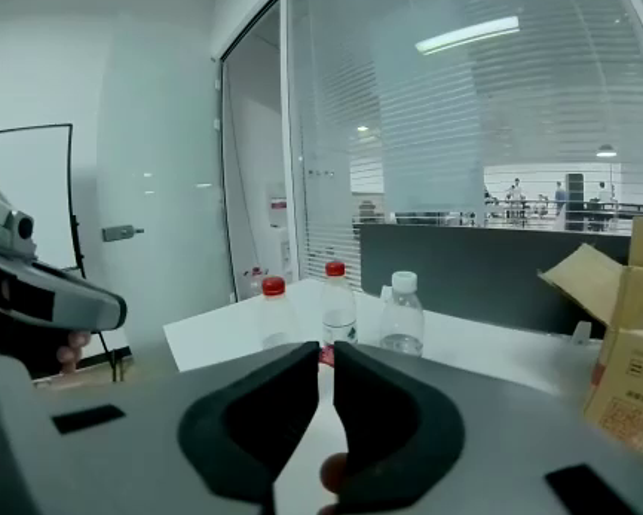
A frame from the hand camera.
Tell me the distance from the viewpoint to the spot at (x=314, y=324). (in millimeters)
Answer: 613 mm.
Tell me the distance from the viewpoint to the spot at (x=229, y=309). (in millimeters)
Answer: 723 mm.
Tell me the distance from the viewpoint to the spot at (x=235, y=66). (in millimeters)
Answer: 1673 mm.
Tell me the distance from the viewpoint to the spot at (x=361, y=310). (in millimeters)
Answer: 668 mm.
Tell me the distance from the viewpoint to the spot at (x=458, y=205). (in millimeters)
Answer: 562 mm.
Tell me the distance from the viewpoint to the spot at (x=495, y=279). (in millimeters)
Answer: 470 mm.
